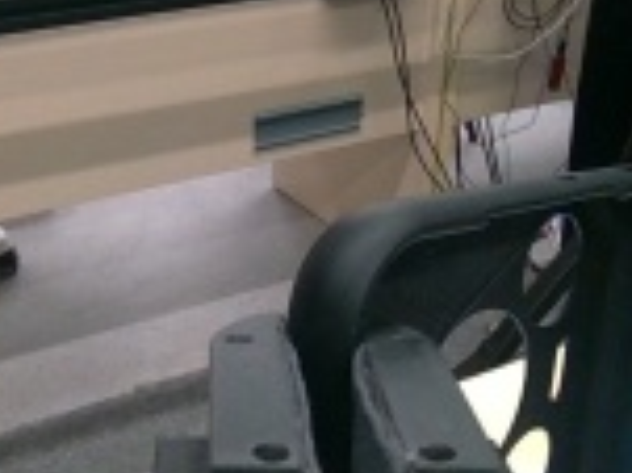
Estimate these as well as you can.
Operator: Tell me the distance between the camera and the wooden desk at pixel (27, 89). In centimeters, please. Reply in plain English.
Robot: It's 130 cm away.
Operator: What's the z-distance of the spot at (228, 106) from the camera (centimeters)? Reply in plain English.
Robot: Around 149 cm.
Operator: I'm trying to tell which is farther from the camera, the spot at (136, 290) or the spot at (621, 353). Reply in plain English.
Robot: It's the spot at (136, 290).
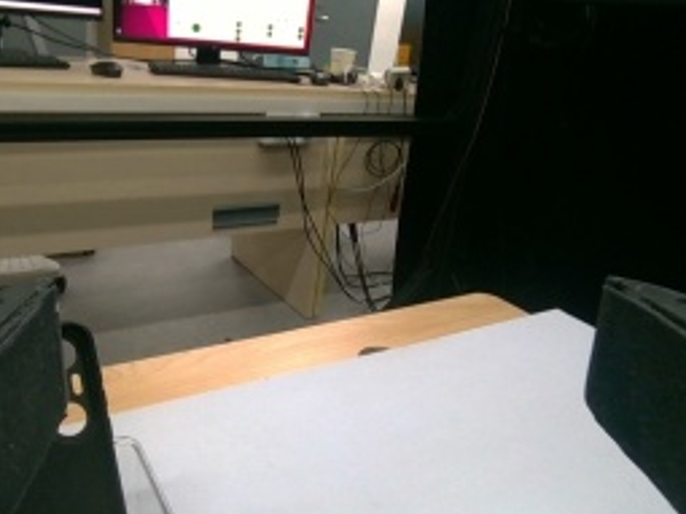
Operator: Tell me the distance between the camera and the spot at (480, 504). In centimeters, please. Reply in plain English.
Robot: It's 41 cm away.
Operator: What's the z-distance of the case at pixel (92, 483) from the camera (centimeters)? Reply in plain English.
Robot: Around 28 cm.
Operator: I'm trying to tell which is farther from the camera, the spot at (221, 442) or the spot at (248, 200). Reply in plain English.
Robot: It's the spot at (248, 200).
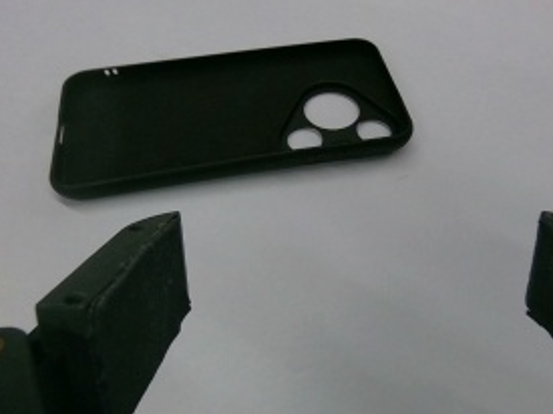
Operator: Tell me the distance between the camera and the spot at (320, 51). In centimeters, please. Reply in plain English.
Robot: It's 25 cm away.
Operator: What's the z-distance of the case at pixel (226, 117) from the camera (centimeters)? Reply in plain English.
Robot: Around 23 cm.
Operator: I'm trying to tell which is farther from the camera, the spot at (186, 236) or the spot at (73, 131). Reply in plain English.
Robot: It's the spot at (73, 131).
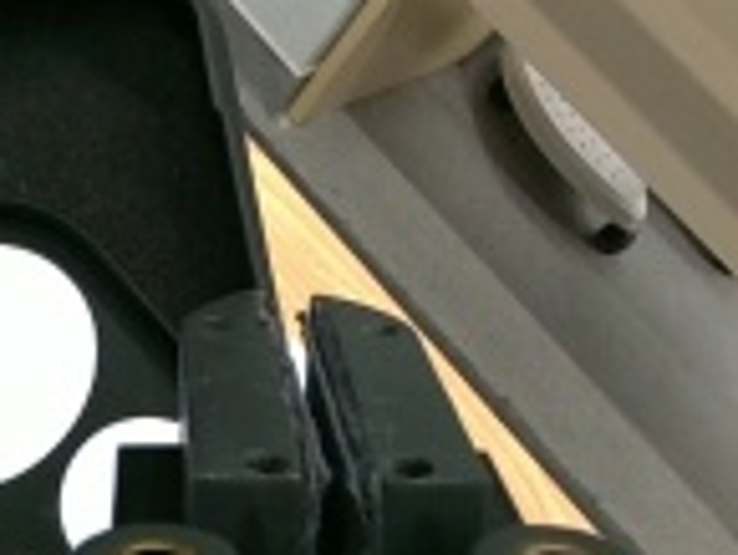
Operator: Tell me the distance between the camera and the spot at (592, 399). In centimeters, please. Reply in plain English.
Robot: It's 169 cm away.
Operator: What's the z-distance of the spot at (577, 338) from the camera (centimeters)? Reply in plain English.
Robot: Around 177 cm.
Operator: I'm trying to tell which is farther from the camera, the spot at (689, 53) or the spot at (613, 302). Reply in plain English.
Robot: It's the spot at (613, 302).
